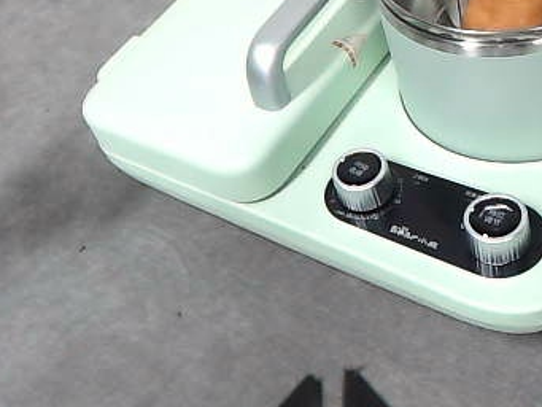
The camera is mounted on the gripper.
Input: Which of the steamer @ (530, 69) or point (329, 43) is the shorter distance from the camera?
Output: the steamer @ (530, 69)
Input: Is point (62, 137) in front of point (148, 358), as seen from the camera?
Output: no
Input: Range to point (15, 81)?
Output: approximately 71.5 centimetres
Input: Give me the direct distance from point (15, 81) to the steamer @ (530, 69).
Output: approximately 52.4 centimetres
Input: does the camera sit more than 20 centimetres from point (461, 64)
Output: yes
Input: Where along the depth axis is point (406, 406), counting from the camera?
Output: approximately 39.1 centimetres
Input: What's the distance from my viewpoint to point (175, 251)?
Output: approximately 51.7 centimetres
